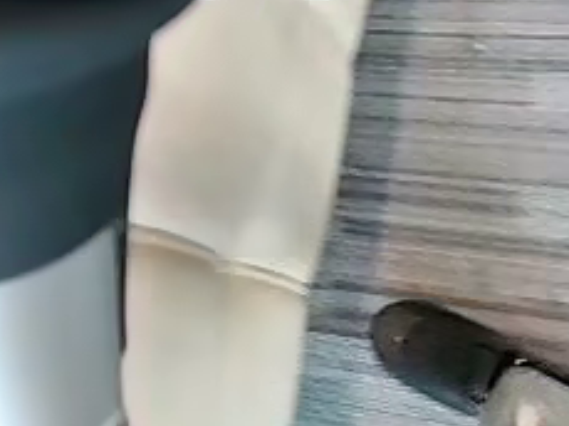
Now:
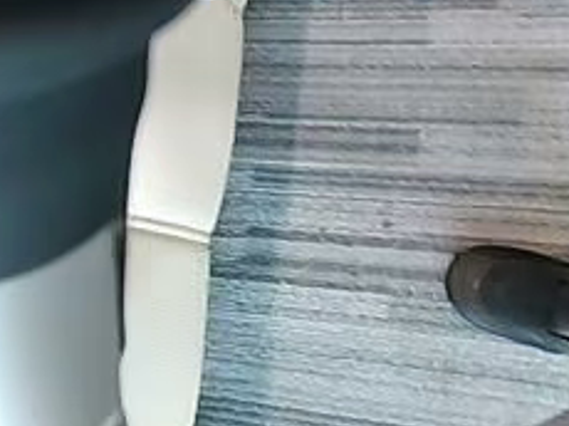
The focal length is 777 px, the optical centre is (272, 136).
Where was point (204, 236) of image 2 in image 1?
[304, 288]
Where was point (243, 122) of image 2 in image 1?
[339, 174]
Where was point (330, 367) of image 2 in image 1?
out of view
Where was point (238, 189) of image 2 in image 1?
[327, 240]
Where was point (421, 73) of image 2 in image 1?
[522, 132]
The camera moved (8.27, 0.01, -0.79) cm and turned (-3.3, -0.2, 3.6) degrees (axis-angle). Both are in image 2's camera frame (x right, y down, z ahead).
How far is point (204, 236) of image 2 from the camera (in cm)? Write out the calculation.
Match in image 1: (304, 288)
Lens distortion: small
With the camera's turn undone = (304, 288) rotated by (3.3, 0.2, -3.6) degrees = (314, 240)
Parallax in x = 314 - 204 = 110 px
Pixels from centre = 314 - 272 = 42 px
Depth = (focal length * move right - pixels from centre * move ahead) / parallax = (777 * 8.27 - 42 * (-0.79)) / 110 = (6425.79 - (-33.18)) / 110 = 6458.97 / 110 = 58.7 cm
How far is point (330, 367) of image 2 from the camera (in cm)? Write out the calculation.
Match in image 1: out of view, so can't triangulate
Depth ~ 63.9 cm
